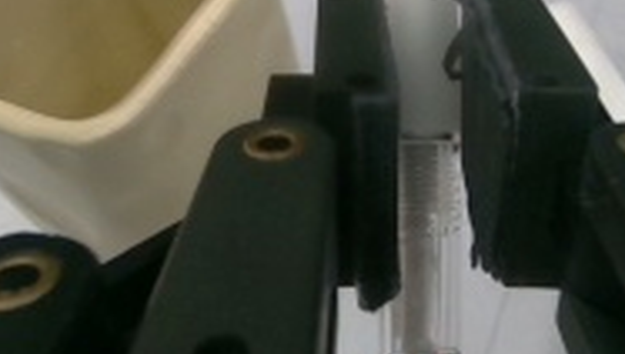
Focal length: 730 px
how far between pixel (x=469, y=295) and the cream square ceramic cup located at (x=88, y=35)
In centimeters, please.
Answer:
About 15.3 cm.
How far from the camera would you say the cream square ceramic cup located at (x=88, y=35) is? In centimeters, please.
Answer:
About 24.4 cm.
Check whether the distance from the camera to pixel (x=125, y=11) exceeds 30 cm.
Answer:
No.
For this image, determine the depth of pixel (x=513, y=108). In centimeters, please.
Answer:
About 8.2 cm.
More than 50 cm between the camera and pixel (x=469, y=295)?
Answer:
No.
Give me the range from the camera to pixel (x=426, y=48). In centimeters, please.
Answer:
About 9.8 cm.
